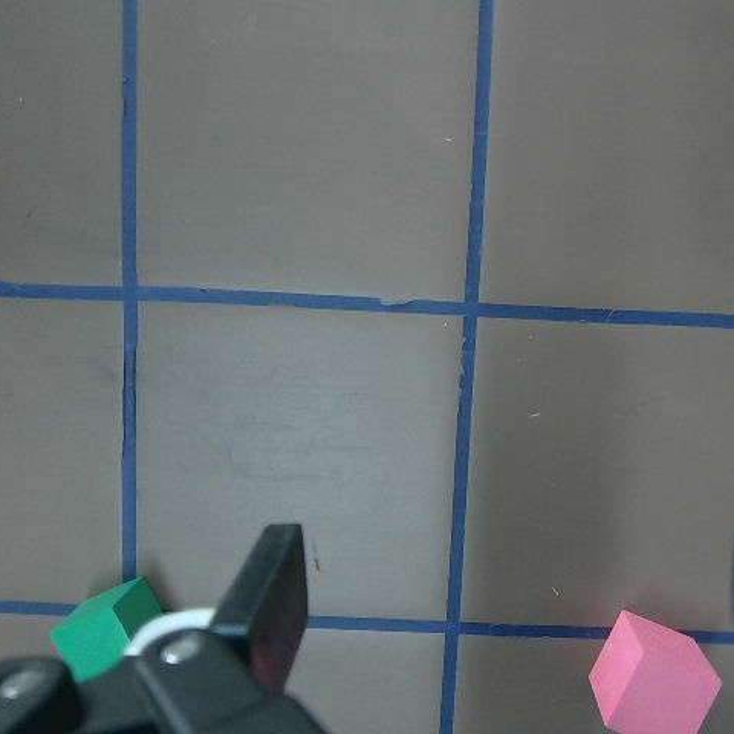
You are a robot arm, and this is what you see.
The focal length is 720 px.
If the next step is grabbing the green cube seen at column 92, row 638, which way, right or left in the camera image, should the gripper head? left
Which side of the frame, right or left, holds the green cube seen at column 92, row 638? left
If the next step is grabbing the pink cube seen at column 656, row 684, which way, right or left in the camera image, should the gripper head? right
